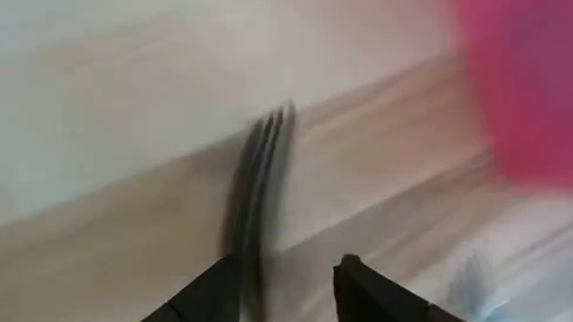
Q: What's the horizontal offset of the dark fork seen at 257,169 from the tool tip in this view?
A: left 0.8 cm
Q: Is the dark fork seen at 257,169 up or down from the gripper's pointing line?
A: up
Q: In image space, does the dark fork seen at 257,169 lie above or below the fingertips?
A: above
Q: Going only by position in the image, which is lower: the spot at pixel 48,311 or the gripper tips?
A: the spot at pixel 48,311
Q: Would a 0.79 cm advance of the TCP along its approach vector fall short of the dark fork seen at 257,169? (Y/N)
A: Y
